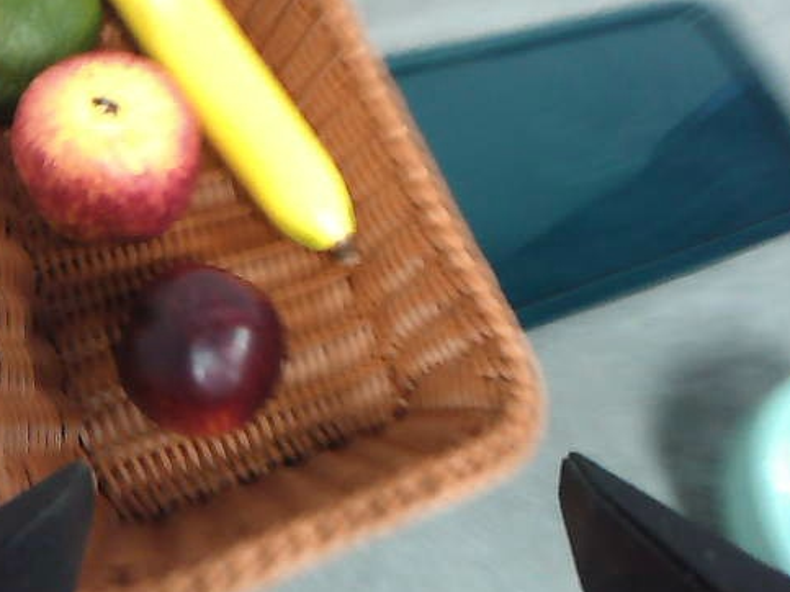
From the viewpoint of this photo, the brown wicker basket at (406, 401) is 32.0 centimeters away.
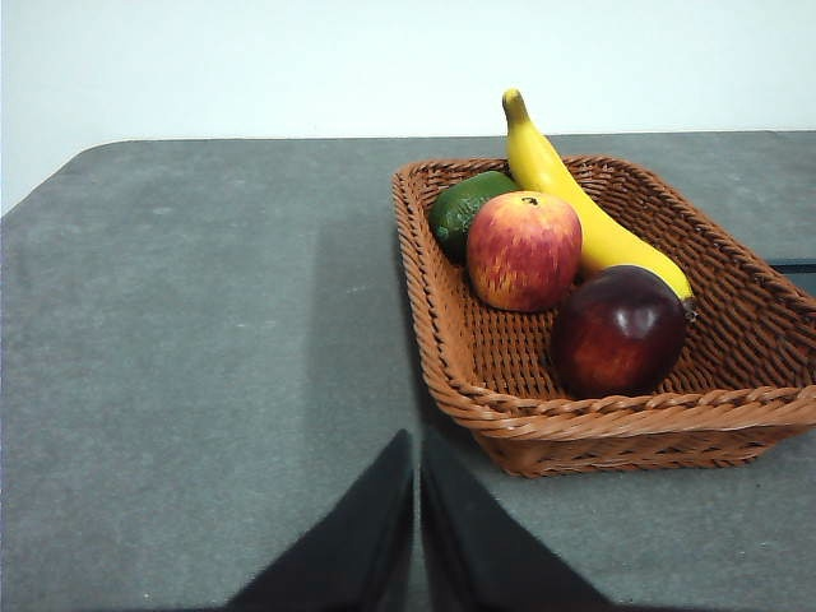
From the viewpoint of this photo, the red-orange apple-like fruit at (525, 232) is 32.9 centimeters away.
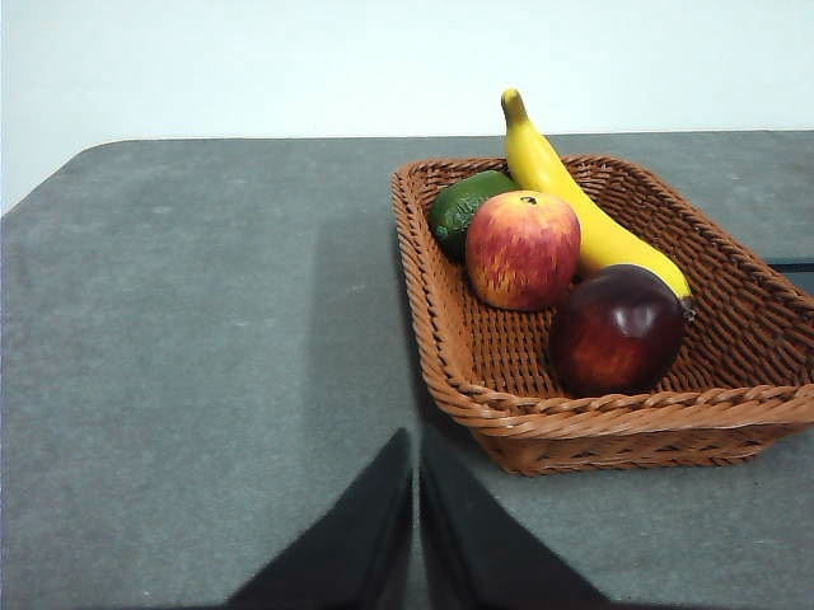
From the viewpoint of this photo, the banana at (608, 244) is 36.1 centimeters away.
